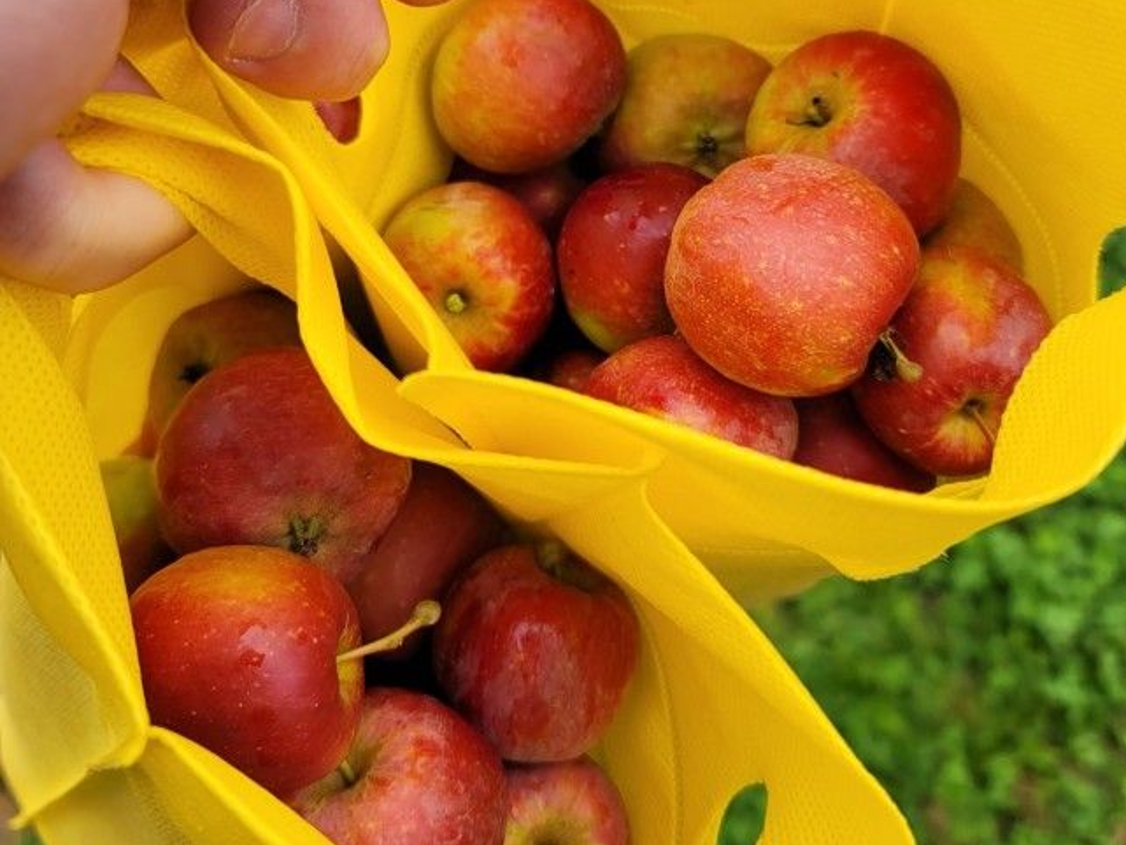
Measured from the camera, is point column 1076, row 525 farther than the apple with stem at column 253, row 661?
Yes
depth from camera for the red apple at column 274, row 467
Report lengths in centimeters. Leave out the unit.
60.1
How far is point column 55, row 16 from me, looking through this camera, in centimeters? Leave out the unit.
47.7
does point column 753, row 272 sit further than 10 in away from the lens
Yes
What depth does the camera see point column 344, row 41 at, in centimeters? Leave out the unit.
57.1
